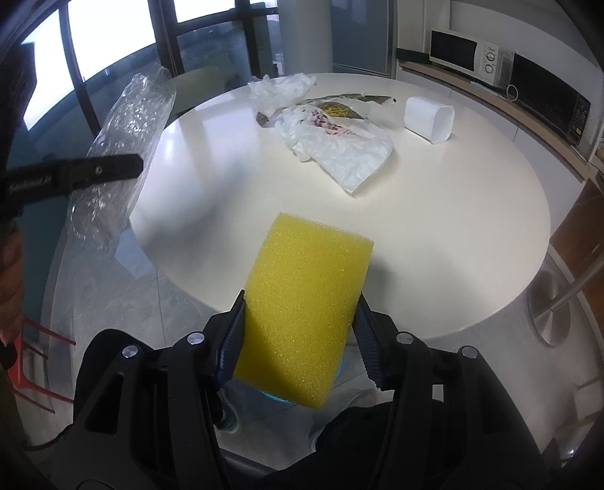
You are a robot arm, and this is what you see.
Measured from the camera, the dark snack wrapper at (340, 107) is 27.2 centimetres away.
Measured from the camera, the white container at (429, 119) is 25.7 centimetres away.
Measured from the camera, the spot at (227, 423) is 54.8 centimetres away.
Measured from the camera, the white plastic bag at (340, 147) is 21.2 centimetres away.
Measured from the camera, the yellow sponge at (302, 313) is 10.2 centimetres away.
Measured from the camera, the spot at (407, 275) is 15.9 centimetres away.
